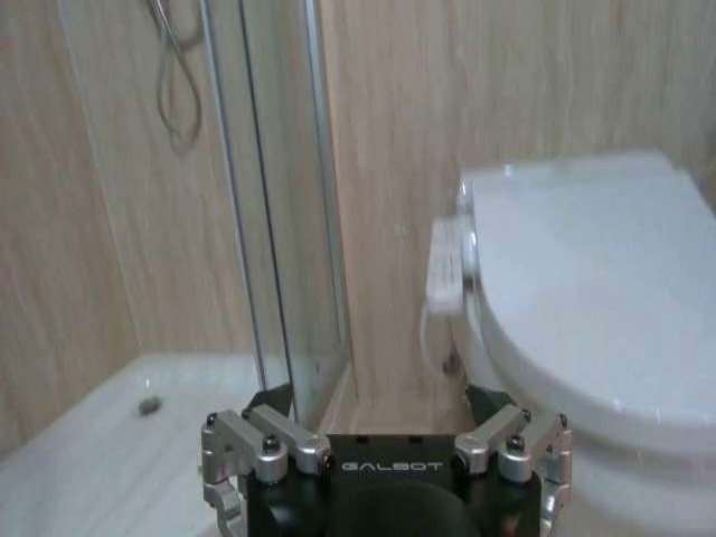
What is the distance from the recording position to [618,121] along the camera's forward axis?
791mm

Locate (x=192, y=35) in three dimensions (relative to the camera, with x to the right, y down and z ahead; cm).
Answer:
(-44.2, -46.9, 94.0)

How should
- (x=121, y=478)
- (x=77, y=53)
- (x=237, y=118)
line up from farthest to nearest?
(x=77, y=53)
(x=121, y=478)
(x=237, y=118)

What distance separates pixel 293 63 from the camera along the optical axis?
0.85 metres

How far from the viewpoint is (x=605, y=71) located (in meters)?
0.78

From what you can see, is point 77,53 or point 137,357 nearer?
point 77,53

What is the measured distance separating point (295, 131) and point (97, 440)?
795 millimetres

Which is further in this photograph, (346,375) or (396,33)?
(346,375)

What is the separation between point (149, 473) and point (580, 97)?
1171 mm

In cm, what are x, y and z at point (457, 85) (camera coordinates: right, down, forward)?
(21.9, -33.1, 84.4)

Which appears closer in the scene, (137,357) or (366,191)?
(366,191)

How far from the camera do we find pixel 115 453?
2.942 ft

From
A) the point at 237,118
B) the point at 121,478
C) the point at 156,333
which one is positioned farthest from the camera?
the point at 156,333

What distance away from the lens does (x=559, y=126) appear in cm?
81.6

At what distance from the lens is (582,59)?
780 mm

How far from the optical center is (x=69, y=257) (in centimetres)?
106.9

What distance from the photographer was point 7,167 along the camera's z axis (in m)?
0.93

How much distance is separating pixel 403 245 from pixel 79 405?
1020 mm

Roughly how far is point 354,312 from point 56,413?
34.64 inches

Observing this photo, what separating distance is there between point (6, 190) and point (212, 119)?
0.53 metres

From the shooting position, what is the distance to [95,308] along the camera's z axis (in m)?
1.14

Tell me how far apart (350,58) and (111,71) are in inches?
26.73

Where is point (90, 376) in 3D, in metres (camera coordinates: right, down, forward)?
(-0.846, 0.235, 1.119)
